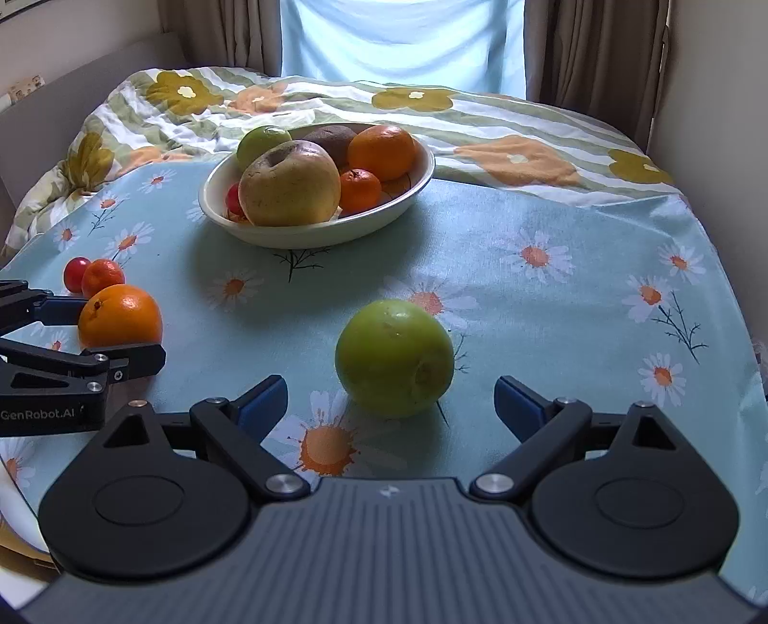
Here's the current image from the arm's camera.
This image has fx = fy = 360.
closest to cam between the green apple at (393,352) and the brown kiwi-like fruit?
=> The green apple.
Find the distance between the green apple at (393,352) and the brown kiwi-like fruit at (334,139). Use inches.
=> 9.8 inches.
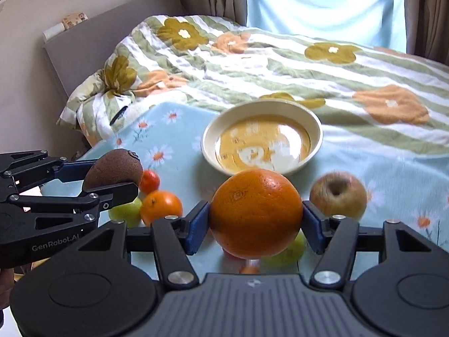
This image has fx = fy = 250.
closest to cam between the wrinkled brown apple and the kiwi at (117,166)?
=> The kiwi.
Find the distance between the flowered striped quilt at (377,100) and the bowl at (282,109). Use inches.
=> 19.9 inches.
